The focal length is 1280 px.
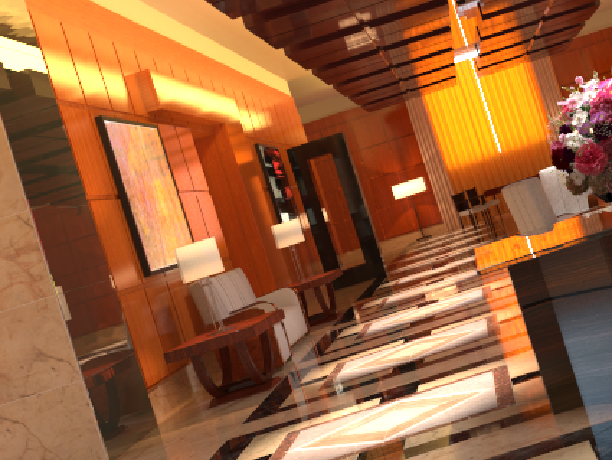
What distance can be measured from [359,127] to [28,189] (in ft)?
79.7

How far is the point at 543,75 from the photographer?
32072mm

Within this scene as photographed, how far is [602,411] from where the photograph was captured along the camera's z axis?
528 centimetres

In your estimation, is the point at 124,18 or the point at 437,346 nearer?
the point at 437,346

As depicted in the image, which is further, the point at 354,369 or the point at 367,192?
the point at 367,192

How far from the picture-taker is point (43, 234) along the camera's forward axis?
8.95 metres

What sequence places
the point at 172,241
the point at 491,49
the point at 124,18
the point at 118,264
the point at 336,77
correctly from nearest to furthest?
the point at 118,264 → the point at 172,241 → the point at 124,18 → the point at 336,77 → the point at 491,49

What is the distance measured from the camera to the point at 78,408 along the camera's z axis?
8863mm

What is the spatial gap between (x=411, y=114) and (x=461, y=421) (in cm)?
2677

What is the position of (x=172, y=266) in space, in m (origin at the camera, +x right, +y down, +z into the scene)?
(-1.23, 0.33, 12.09)

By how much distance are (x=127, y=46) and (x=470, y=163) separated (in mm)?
19952

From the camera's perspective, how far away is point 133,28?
14.0 m

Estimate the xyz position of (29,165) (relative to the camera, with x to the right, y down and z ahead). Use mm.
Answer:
(-1895, -454, 9099)

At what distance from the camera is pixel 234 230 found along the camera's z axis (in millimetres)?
16663

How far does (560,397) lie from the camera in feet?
18.2

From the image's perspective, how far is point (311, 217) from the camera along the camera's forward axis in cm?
2145

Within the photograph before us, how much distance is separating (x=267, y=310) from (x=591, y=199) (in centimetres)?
340

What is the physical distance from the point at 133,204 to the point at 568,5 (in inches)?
423

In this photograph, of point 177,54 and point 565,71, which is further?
point 565,71

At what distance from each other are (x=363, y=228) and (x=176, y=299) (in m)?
9.49

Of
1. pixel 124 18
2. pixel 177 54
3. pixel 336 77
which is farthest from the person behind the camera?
pixel 336 77

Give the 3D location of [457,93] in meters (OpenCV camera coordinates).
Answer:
(3.87, -3.51, 32.46)

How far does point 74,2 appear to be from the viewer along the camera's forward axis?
1191cm
